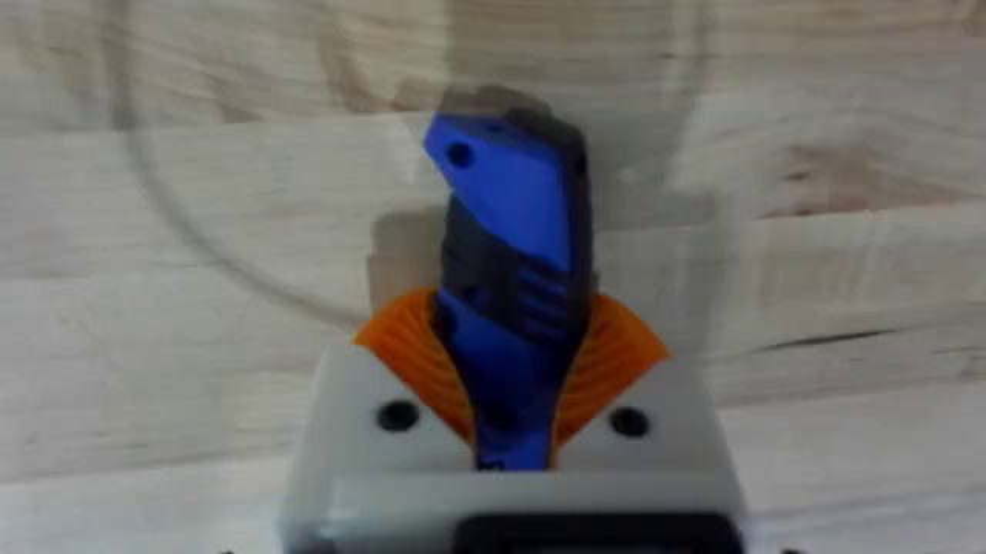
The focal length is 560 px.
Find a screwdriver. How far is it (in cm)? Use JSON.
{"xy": [509, 200], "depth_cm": 17.0}
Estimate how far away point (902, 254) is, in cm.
21.2
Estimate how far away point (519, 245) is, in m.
0.173
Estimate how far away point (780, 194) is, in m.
0.193
